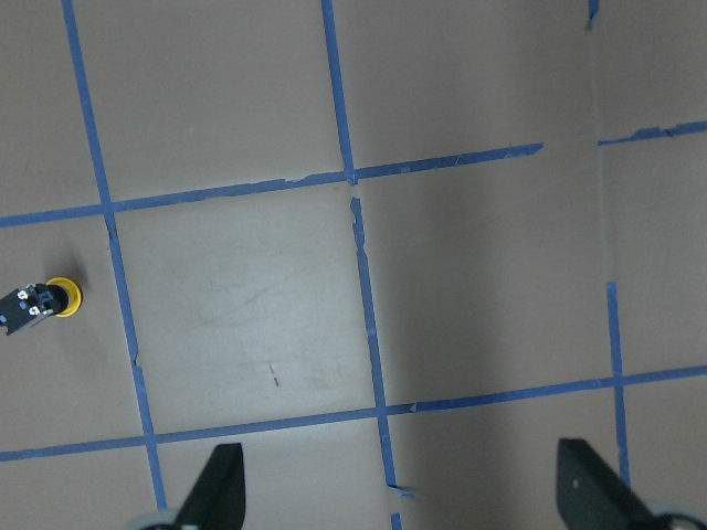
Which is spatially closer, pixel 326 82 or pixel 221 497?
pixel 221 497

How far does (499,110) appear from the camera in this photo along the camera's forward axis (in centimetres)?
49.0

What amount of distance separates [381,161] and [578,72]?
20.5 centimetres

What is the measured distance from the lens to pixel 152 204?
1.635ft

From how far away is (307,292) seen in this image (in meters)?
0.506

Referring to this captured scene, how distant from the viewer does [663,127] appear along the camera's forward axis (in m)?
0.491

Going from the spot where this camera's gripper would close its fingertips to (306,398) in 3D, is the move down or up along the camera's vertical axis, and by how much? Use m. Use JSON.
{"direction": "down", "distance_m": 0.077}

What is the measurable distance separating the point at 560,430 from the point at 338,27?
0.455 meters

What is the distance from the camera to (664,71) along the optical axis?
0.486m

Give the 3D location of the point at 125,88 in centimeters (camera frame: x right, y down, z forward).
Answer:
(-22.3, -16.8, 48.8)

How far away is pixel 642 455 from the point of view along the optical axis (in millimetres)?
524

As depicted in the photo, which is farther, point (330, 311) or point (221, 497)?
point (330, 311)

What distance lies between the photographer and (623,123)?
19.32 inches

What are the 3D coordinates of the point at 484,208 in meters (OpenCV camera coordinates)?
(0.123, -0.055, 0.498)

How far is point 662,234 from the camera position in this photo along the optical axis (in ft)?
1.645

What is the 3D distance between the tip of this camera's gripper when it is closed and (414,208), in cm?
35.9

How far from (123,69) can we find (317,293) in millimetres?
284

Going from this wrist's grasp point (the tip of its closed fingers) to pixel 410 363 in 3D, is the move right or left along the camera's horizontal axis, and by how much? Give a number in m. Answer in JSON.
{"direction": "right", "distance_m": 0.040}

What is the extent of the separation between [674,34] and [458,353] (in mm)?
368

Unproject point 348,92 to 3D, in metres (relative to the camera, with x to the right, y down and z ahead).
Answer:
(-0.009, -0.164, 0.488)

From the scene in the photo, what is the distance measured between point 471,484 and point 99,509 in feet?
1.266

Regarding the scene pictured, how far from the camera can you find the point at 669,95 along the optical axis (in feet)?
1.602

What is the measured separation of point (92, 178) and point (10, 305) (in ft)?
0.451

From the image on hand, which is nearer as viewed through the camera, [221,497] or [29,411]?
[221,497]

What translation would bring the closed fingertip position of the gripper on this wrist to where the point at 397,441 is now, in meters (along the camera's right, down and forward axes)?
(0.028, 0.122, 0.360)
